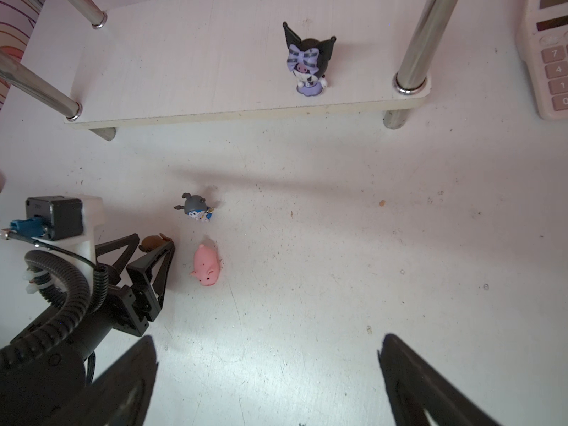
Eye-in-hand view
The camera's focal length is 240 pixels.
Which gripper-frame move puts the fingers right at the dark horned figurine @ (308, 61)? Give it in centimeters. No need to be exact. Use a full sentence.
Getting the fingertips onto the dark horned figurine @ (308, 61) requires moving 4 cm to the right, 11 cm up and 20 cm forward.
How far forward must the end effector still travel before its fingertips draw level with the shelves @ (195, 55)? Give it in centimeters. No need to be exact. Use a full sentence.
The approach depth from the fingertips to the shelves @ (195, 55) is about 33 cm.
what correction lines the end effector up with the shelves @ (195, 55)? horizontal and vertical
Give it in centimeters. No need to be exact. Use a full sentence.
In the wrist camera view, aligning the jaws with the shelves @ (195, 55) takes a move of 10 cm to the left and 12 cm up.
